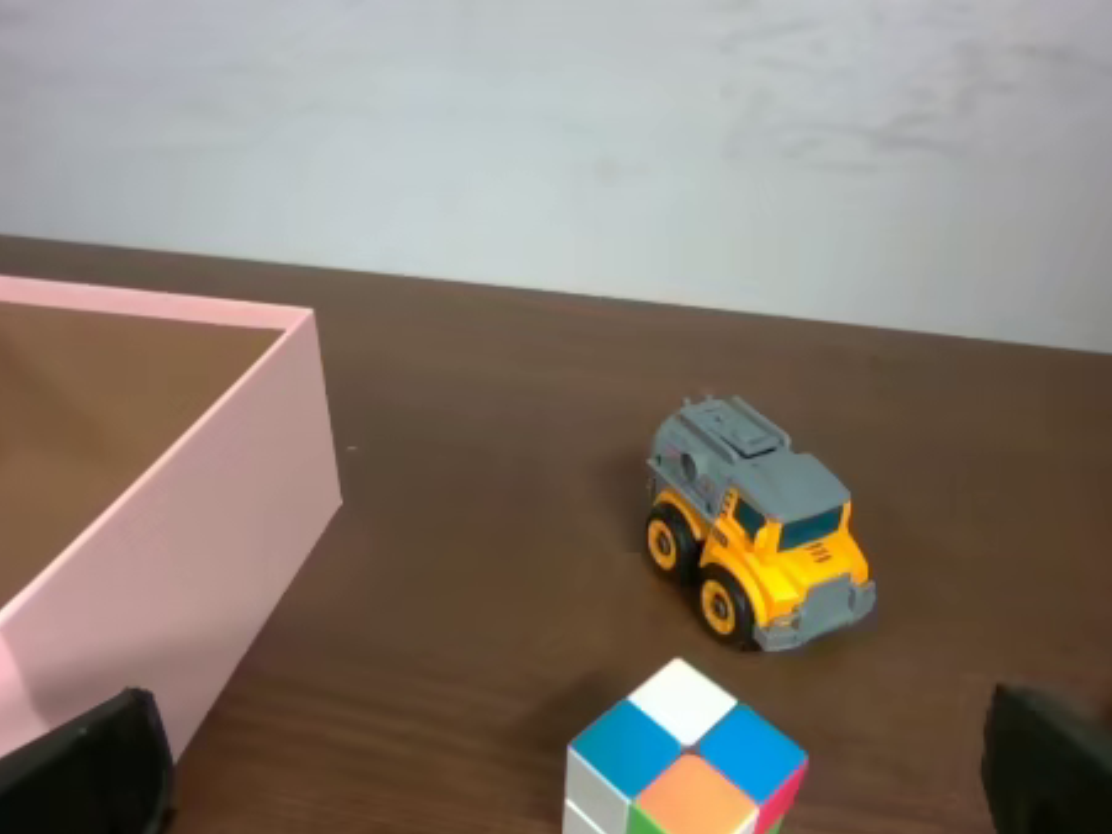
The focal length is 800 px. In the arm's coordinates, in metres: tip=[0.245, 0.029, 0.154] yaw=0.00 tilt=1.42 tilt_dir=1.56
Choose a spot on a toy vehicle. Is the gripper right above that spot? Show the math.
Toy vehicle: pixel (750, 507)
Going straight down, the gripper lands: below the picture
Error right in the picture ≈ 0.079 m
Error up in the picture ≈ 0.183 m
Picture right, in the arm's axes = (cos(yaw), sin(yaw)) = (cos(0.00), sin(0.00)) = (1.000, 0.000)
Picture up, in the arm's axes = (-sin(yaw), cos(yaw)) = (0.000, 1.000)
Move = error right * picture right + error up * picture up = 0.079 * (1.000, 0.000) + 0.183 * (0.000, 1.000) = (0.079, 0.183) m
Goal = tip + move = (0.245, 0.029) + (0.079, 0.183) = (0.324, 0.212) m
Length of the move = sqrt(0.079^2 + 0.183^2) = 0.199 m
Lined up (within 0.02 m)? 0.199 >= 0.02, so no
